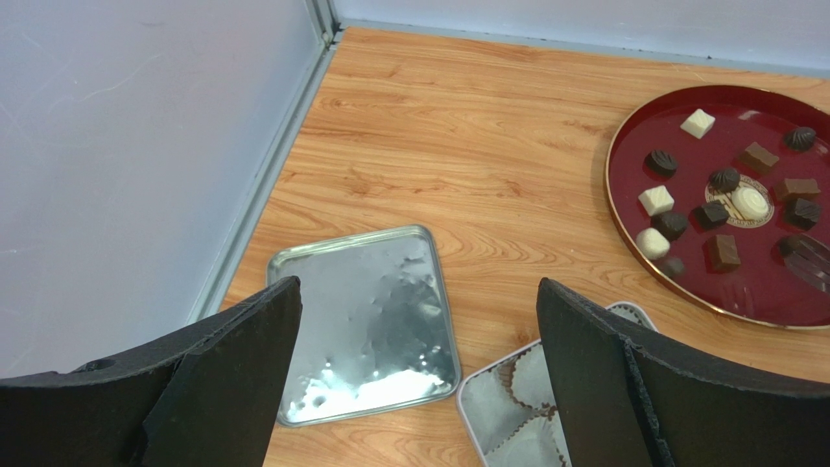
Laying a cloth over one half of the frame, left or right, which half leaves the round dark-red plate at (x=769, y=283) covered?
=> right
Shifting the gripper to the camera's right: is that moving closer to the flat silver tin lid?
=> no
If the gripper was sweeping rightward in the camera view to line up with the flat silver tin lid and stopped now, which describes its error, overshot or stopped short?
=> overshot
